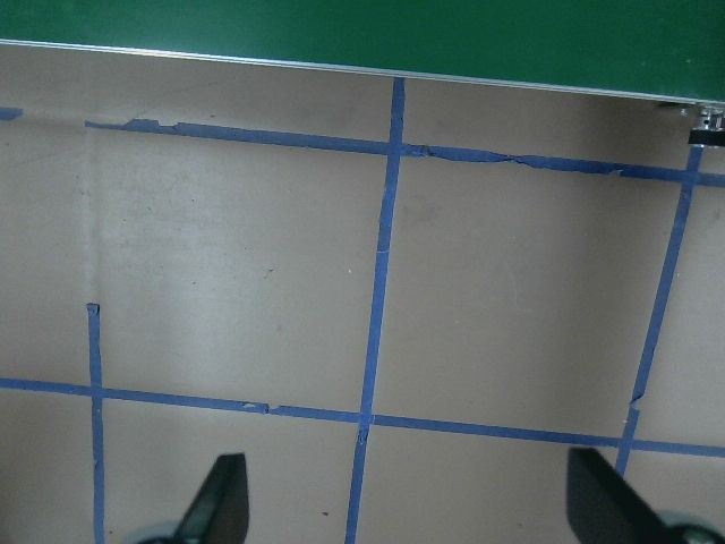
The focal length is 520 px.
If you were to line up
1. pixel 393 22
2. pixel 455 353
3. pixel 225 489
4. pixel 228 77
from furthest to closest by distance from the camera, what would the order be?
pixel 455 353
pixel 228 77
pixel 393 22
pixel 225 489

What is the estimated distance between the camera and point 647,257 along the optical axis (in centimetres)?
43.9

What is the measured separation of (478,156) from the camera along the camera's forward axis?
1.389 feet

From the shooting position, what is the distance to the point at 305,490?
50.0 centimetres

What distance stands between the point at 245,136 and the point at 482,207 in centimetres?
20.2

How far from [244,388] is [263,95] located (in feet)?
0.84

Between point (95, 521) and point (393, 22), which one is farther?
point (95, 521)

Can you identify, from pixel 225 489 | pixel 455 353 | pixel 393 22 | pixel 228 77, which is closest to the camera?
pixel 225 489

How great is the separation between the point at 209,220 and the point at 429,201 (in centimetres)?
18.6

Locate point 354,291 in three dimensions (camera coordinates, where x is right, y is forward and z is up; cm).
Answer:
(-1.1, 45.3, -1.8)

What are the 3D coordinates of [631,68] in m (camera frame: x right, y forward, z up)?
(0.171, 0.337, 0.131)

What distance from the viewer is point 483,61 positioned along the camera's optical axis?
0.34 m

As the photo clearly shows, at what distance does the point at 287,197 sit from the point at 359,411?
20.4cm

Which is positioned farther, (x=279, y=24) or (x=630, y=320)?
(x=630, y=320)

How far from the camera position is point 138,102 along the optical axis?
0.42 metres

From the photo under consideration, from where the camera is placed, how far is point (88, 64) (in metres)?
0.41

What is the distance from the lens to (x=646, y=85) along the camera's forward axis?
33.9cm

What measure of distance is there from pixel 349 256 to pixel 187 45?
19.9cm

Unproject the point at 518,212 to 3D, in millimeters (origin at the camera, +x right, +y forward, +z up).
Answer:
(125, 433, 49)

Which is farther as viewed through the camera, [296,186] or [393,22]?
[296,186]

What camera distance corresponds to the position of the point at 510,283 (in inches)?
17.62

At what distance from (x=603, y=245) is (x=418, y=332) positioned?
6.75 inches

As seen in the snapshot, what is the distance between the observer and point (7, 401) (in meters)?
0.49
